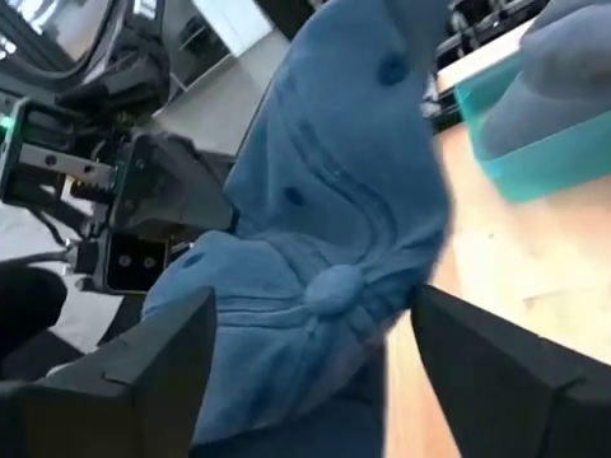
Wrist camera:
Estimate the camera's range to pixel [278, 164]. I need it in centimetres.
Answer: 13.9cm
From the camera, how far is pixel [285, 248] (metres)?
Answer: 0.132m
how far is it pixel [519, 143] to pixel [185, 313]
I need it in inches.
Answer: 16.1in
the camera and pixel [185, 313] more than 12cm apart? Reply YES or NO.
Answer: NO
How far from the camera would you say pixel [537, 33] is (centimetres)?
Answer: 39.5cm
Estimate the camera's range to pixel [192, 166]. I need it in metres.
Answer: 0.225m
